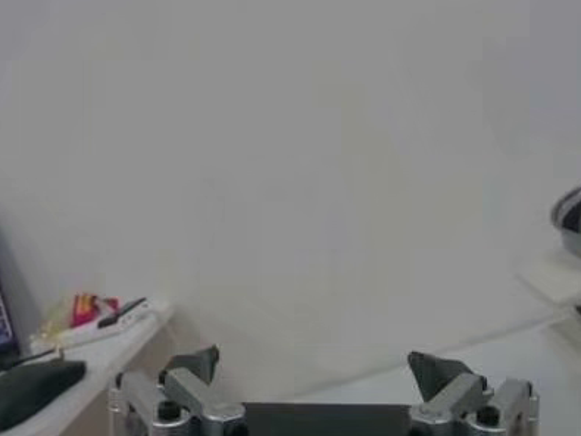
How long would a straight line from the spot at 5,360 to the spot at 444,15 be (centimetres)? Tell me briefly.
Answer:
Straight-line distance, the spot at 5,360 to the spot at 444,15: 77.5 centimetres.
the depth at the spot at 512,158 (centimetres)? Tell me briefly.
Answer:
Measured from the camera, the spot at 512,158 is 64.6 centimetres away.
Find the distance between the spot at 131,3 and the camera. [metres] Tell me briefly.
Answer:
The z-distance from the camera to the spot at 131,3 is 0.678 metres.
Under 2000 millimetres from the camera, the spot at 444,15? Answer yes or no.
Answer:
yes
